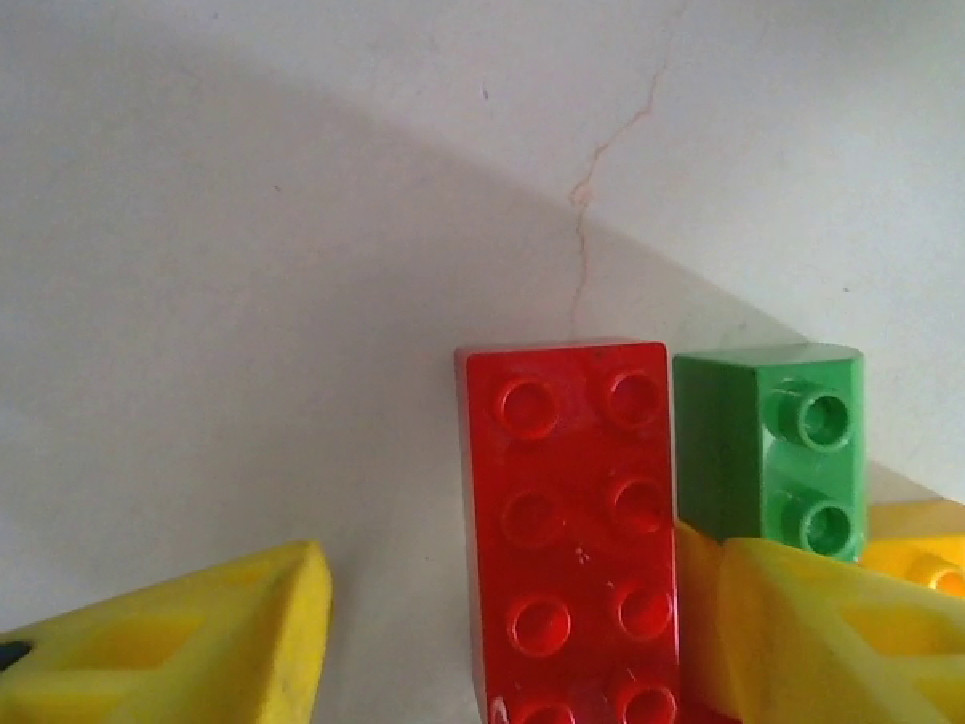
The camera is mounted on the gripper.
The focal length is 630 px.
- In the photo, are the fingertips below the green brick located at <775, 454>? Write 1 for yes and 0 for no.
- 1.
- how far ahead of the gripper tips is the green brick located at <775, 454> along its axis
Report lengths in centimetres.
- Roughly 0.6 cm.
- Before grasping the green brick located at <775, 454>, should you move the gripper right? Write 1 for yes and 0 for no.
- 1
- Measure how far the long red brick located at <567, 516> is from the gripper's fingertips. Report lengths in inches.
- Roughly 0.4 in.
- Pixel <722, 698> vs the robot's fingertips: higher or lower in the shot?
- Lower.
